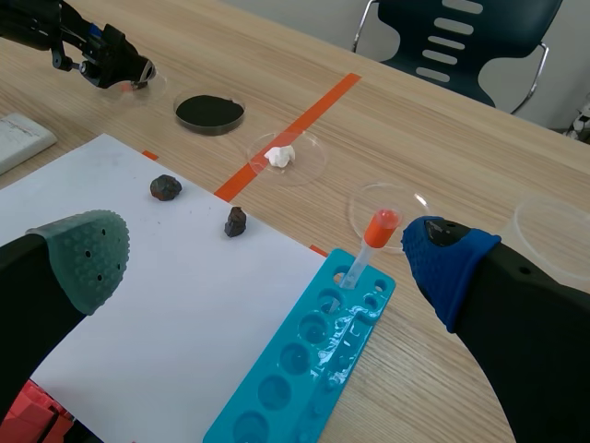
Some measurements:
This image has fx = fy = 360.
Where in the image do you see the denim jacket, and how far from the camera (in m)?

No denim jacket in view.

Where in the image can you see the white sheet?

(176, 286)

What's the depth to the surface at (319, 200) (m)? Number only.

0.391

